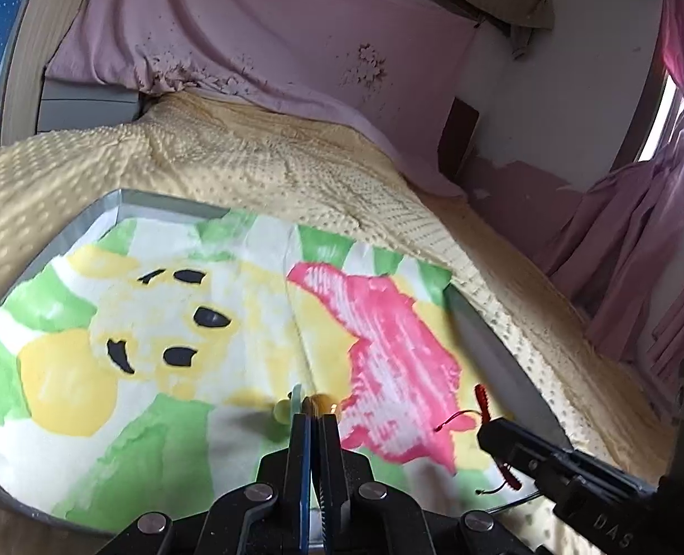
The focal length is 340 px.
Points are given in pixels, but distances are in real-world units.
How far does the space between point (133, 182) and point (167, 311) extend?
207 mm

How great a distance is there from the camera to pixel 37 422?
86mm

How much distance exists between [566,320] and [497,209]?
0.772 meters

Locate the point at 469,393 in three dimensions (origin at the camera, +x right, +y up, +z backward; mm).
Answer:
(104, -89, -251)

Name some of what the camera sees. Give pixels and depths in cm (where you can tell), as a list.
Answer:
- painted paper (150, 350): 15.5 cm
- charm (482, 397)
- amber bead (321, 404)
- metal tray (134, 198): 24.2 cm
- pink sheet (262, 32)

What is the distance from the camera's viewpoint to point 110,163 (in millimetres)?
326

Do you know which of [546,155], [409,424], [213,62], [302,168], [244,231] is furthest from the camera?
[546,155]

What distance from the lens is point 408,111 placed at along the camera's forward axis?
1497mm

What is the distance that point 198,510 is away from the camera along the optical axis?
9.8 cm

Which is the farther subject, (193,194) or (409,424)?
(193,194)

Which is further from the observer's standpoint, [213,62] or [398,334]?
[213,62]

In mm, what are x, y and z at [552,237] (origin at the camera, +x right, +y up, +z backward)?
(792, 182, -1125)

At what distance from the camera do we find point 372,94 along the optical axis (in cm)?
142.5

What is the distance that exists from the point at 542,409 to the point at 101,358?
30.8cm

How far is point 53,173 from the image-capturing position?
249mm

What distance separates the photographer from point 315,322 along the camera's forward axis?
24.6 cm

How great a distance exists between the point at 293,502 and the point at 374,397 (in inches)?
5.47

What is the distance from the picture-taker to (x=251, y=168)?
51.0 cm
